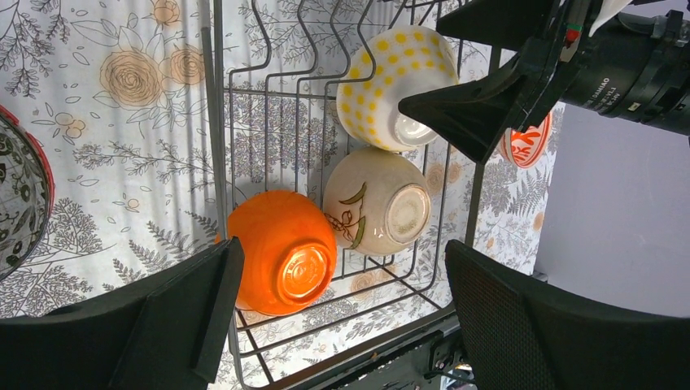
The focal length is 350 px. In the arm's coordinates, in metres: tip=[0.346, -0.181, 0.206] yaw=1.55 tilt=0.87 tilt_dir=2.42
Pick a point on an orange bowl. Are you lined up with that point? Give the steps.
Orange bowl: pixel (279, 225)
Spot straight below the gripper: (204, 175)
Gap right in the image ~ 0.037 m
Gap up in the image ~ -0.035 m
Image right, in the arm's axes = (cos(yaw), sin(yaw)) = (cos(1.55), sin(1.55)) = (0.021, 1.000)
Image up, in the arm's axes = (-sin(yaw), cos(yaw)) = (-1.000, 0.021)
Move = gap right * image right + gap up * image up = 0.037 * (0.021, 1.000) + (-0.035) * (-1.000, 0.021) = (0.036, 0.036) m
Goal = tip + move = (0.346, -0.181) + (0.036, 0.036) = (0.382, -0.145) m
Distance to move = sqrt(0.036**2 + 0.036**2) = 0.051 m
Lined up (within 0.02 m)? 0.051 >= 0.02, so no
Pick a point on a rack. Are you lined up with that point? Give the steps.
Rack: pixel (279, 93)
Spot straight below the gripper: (204, 175)
Gap right in the image ~ 0.073 m
Gap up in the image ~ 0.070 m
Image right, in the arm's axes = (cos(yaw), sin(yaw)) = (cos(1.55), sin(1.55)) = (0.021, 1.000)
Image up, in the arm's axes = (-sin(yaw), cos(yaw)) = (-1.000, 0.021)
Move = gap right * image right + gap up * image up = 0.073 * (0.021, 1.000) + 0.070 * (-1.000, 0.021) = (-0.068, 0.074) m
Goal = tip + move = (0.346, -0.181) + (-0.068, 0.074) = (0.278, -0.107) m
Distance to move = sqrt((-0.068)**2 + 0.074**2) = 0.100 m
Lined up (within 0.02 m)? 0.100 >= 0.02, so no
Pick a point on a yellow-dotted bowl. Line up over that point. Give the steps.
Yellow-dotted bowl: pixel (410, 49)
Spot straight below the gripper: (204, 175)
Gap right in the image ~ 0.140 m
Gap up in the image ~ 0.103 m
Image right, in the arm's axes = (cos(yaw), sin(yaw)) = (cos(1.55), sin(1.55)) = (0.021, 1.000)
Image up, in the arm's axes = (-sin(yaw), cos(yaw)) = (-1.000, 0.021)
Move = gap right * image right + gap up * image up = 0.140 * (0.021, 1.000) + 0.103 * (-1.000, 0.021) = (-0.100, 0.142) m
Goal = tip + move = (0.346, -0.181) + (-0.100, 0.142) = (0.246, -0.039) m
Distance to move = sqrt((-0.100)**2 + 0.142**2) = 0.174 m
Lined up to begin with (within 0.02 m)? 0.174 >= 0.02, so no
